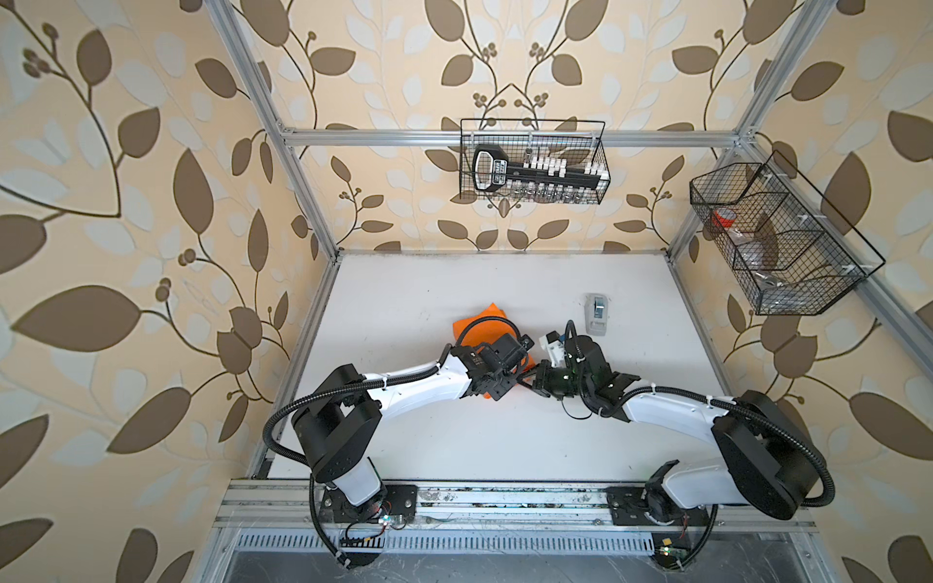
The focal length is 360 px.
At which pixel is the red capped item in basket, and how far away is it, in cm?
(722, 216), 88.8 cm
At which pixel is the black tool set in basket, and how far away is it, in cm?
(491, 171), 86.1 cm
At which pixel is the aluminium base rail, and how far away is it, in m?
(262, 517), 0.742 m
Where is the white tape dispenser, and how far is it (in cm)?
(596, 304), 102.3 cm
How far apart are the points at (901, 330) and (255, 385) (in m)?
1.254
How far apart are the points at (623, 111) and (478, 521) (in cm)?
100.3
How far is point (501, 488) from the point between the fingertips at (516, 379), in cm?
23.6
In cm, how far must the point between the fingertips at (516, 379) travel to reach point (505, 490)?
23.8
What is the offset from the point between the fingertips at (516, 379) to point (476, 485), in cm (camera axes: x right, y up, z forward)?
-9.4, -21.5, -6.6
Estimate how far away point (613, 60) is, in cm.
80.6
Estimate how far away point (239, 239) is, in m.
0.825
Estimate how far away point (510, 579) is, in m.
0.678
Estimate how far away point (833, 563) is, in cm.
69.4
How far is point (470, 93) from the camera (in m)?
0.859
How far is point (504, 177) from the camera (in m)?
0.870
